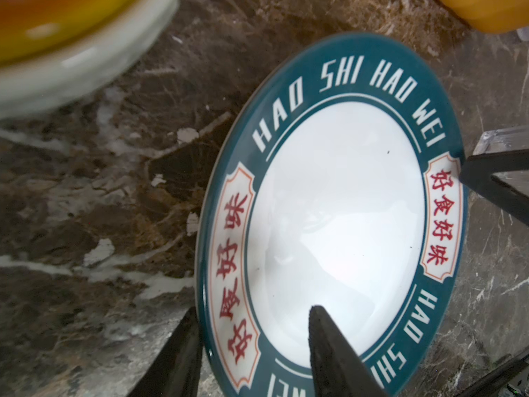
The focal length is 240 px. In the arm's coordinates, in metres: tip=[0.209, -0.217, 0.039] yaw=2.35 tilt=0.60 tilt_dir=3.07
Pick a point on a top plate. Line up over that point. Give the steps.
Top plate: at (335, 207)
Spot straight below the gripper: (241, 309)
Error right in the picture ≈ 0.065 m
Error up in the picture ≈ 0.037 m
Picture right, in the arm's axes = (cos(yaw), sin(yaw)) = (cos(2.35), sin(2.35)) = (-0.703, 0.711)
Picture up, in the arm's axes = (-sin(yaw), cos(yaw)) = (-0.711, -0.703)
Move = error right * picture right + error up * picture up = 0.065 * (-0.703, 0.711) + 0.037 * (-0.711, -0.703) = (-0.072, 0.020) m
Goal = tip + move = (0.209, -0.217) + (-0.072, 0.020) = (0.137, -0.197) m
Distance to move = sqrt((-0.072)^2 + 0.020^2) = 0.075 m
Lined up before the move (within 0.02 m)? 0.075 >= 0.02, so no
